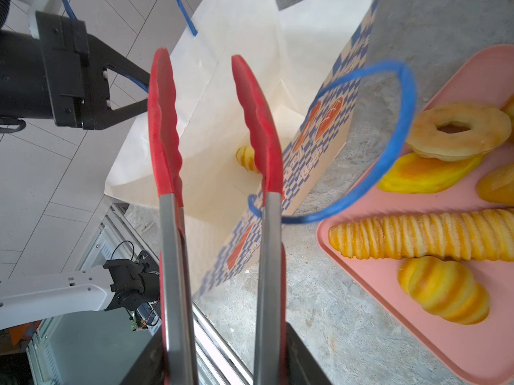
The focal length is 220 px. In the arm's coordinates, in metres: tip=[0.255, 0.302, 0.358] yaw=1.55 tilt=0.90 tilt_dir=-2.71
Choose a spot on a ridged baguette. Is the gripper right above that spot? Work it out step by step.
Ridged baguette: pixel (441, 234)
Spot straight below the gripper: (226, 332)
Gap right in the picture ≈ 0.158 m
Gap up in the picture ≈ 0.080 m
Picture right, in the arm's axes = (cos(yaw), sin(yaw)) = (cos(1.55), sin(1.55)) = (0.021, 1.000)
Picture up, in the arm's axes = (-sin(yaw), cos(yaw)) = (-1.000, 0.021)
Move = gap right · picture right + gap up · picture up = 0.158 · (0.021, 1.000) + 0.080 · (-1.000, 0.021) = (-0.077, 0.160) m
New position = tip + move = (0.255, 0.302) + (-0.077, 0.160) = (0.178, 0.462) m
Length of the move = √((-0.077)² + 0.160²) = 0.178 m
Lined up (within 0.02 m)? 0.178 ≥ 0.02, so no
